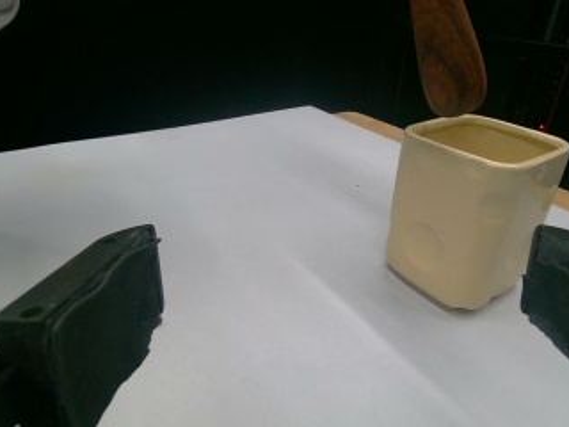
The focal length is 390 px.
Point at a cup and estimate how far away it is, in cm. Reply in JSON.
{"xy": [480, 164], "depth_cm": 20.7}
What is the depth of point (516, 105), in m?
1.669
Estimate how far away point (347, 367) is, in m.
0.221
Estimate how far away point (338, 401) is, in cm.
20.3
